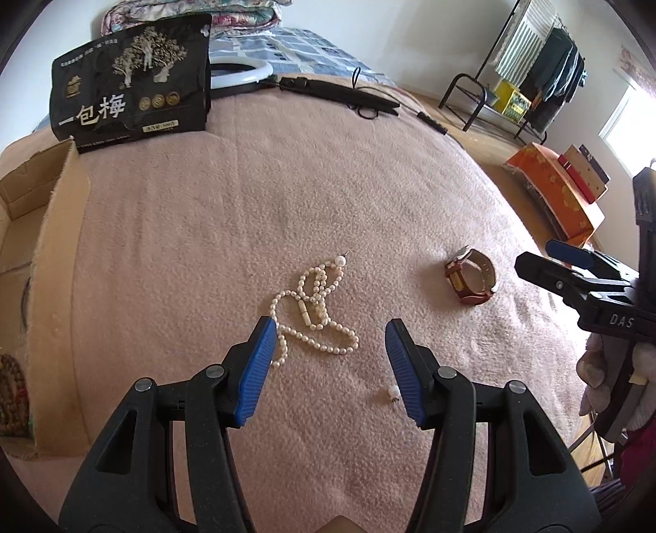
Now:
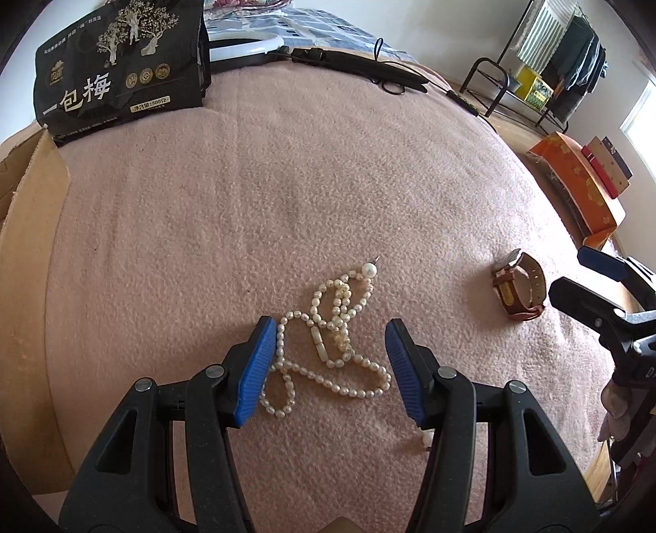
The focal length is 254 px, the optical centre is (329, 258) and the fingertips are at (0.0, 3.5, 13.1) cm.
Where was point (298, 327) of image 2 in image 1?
[289, 301]
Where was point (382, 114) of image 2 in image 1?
[356, 138]
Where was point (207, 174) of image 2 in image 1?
[215, 189]
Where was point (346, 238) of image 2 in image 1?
[323, 239]
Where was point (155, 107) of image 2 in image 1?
[165, 129]
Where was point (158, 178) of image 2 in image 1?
[174, 191]
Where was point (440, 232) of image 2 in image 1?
[399, 234]
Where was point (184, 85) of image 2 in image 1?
[191, 111]
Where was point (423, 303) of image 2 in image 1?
[383, 286]
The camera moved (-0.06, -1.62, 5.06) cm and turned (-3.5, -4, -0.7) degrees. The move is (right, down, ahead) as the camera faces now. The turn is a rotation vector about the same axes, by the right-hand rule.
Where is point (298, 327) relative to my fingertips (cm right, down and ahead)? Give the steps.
Match in image 1: (289, 301)
Lens distortion: small
With the camera's turn undone = (289, 301) rotated by (3.5, 4, 0.7) degrees = (307, 285)
Parallax in y = 285 - 327 = -42 px
Pixels from centre = 285 - 258 = 27 px
Depth = (focal length * move down - pixels from centre * move ahead) / parallax = (254 * (-1.62) - 27 * 5.06) / (-42) = (-411.48 - 136.62) / (-42) = -548.1 / (-42) = 13.1 cm
Right of the camera = (x - centre x) * depth / focal length = (298 - 329) * 13.1 / 254 = -1.6 cm
Down from the camera = (y - centre y) * depth / focal length = (327 - 258) * 13.1 / 254 = 3.6 cm
From the fingertips = (right, down, depth) - fingertips = (-1.6, 3.6, 13.1) - (0.0, 3.5, 13.1) = (-1.6, 0.1, 0.0) cm
Between the fingers? yes
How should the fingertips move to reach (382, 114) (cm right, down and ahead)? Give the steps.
Match in image 1: (356, 138)
Lens distortion: too large to triangulate
Estimated depth ≈ 24.7 cm
Right of the camera ≈ 6.0 cm
Down from the camera ≈ -16.2 cm
From the fingertips = (right, down, depth) - fingertips = (6.0, -16.2, 24.7) - (0.0, 3.5, 13.1) = (6.0, -19.7, 11.6) cm
Between the fingers? no
